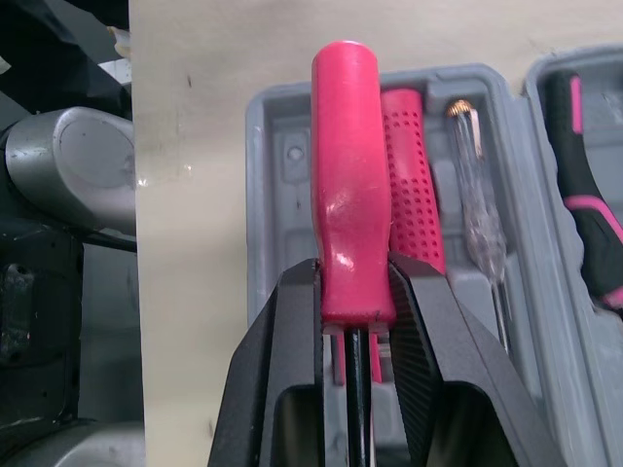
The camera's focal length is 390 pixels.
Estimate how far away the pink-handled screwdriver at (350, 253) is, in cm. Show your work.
Actual size ≈ 1.6 cm
Edge pixels: (320, 256), (387, 251)
Size in pixels = √((387 − 320)² + (256 − 251)²) = 67 px
Distance = focal length × actual size ÷ size in pixels = 390 × 1.6 ÷ 67 = 9.3 cm
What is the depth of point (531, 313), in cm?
15.2
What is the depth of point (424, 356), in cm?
6.3
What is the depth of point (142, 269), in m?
0.19
